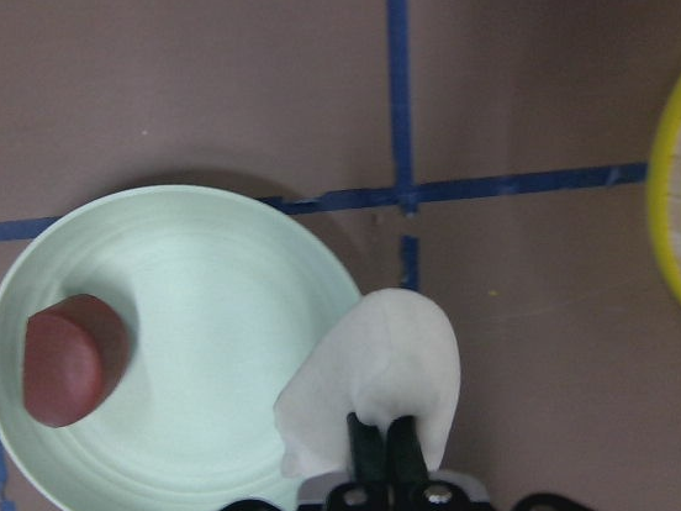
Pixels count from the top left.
Depth to the surface at column 470, row 282, please. [centimeters] Just the number.
Answer:
30.5
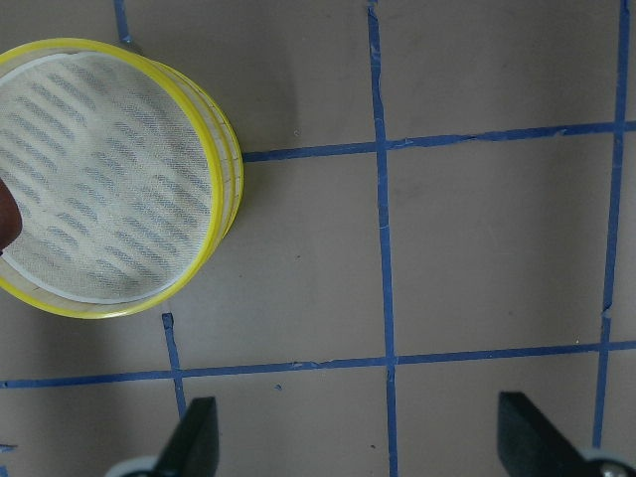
Depth to the surface at column 601, row 417, please. [centimeters] Just the number.
Answer:
52.9
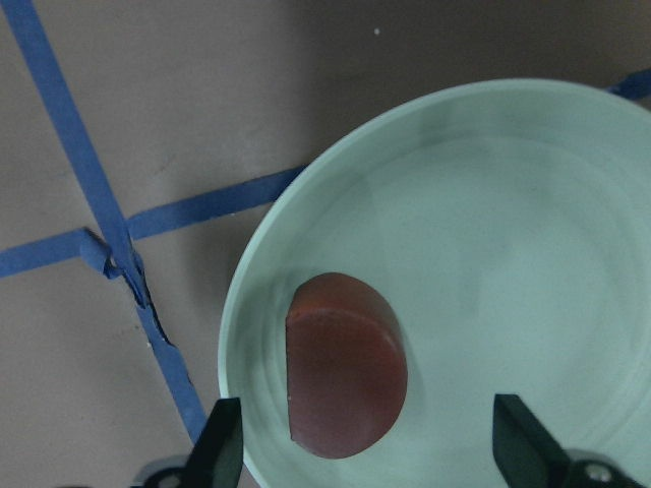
Depth to the surface at column 223, row 17, please. [centimeters] Just the number.
Answer:
15.6
